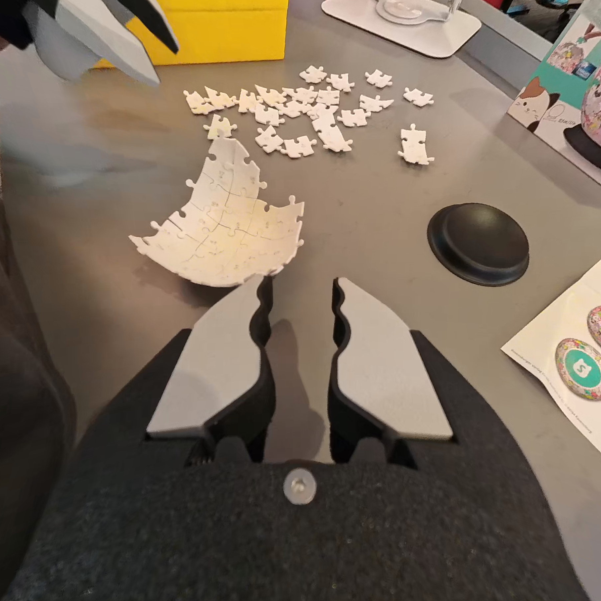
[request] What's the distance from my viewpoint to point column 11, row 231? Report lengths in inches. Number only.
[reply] 8.9
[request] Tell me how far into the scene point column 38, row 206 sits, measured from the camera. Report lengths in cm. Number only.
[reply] 23.7
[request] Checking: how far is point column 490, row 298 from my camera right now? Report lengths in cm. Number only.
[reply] 22.0
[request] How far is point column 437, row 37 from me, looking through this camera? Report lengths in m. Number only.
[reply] 0.401
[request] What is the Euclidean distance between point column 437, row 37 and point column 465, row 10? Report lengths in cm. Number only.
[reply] 13.7
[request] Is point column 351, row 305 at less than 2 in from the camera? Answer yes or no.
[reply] No.
